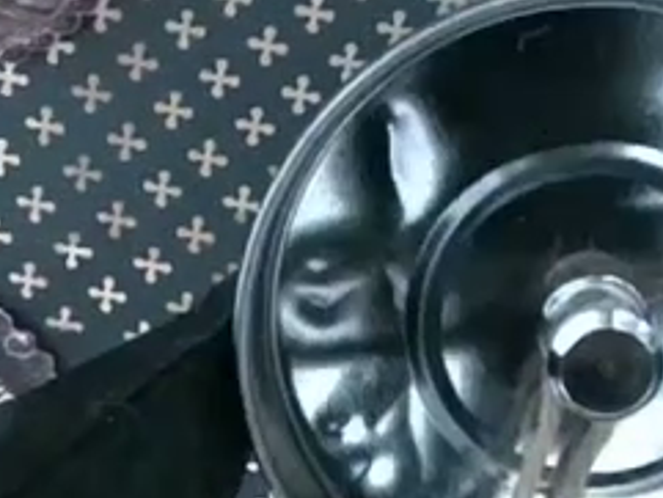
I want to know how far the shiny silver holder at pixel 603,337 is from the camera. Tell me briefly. The z-distance from the camera to the shiny silver holder at pixel 603,337 is 3.3 in.
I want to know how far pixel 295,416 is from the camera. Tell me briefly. The z-distance from the camera to pixel 295,416 is 4.0 in.
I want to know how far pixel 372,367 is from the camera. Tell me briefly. The z-distance from the camera to pixel 372,367 is 3.9 in.
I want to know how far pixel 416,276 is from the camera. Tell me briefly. The z-distance from the camera to pixel 416,276 is 3.8 in.
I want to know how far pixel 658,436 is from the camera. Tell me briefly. The z-distance from the camera to pixel 658,436 is 3.8 in.
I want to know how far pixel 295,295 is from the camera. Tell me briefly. The z-distance from the camera to pixel 295,295 is 3.9 in.
